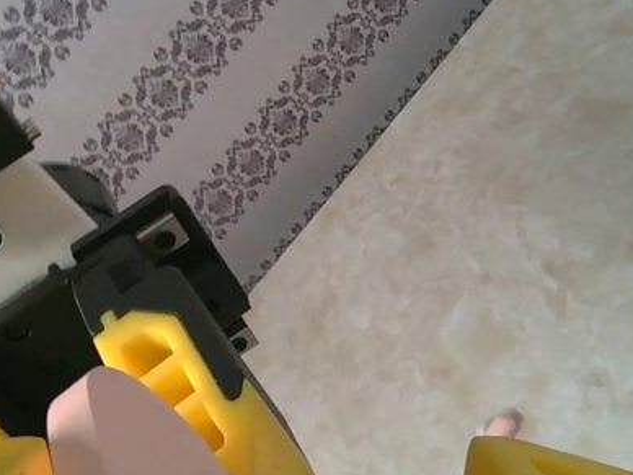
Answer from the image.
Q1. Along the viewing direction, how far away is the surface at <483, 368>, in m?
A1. 0.489 m

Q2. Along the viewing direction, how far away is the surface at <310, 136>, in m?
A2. 0.765 m

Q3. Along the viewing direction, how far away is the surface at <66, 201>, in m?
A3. 0.168 m

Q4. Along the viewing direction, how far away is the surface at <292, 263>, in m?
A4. 0.710 m

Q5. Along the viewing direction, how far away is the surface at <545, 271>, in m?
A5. 0.495 m

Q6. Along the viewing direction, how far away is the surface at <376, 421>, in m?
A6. 0.526 m

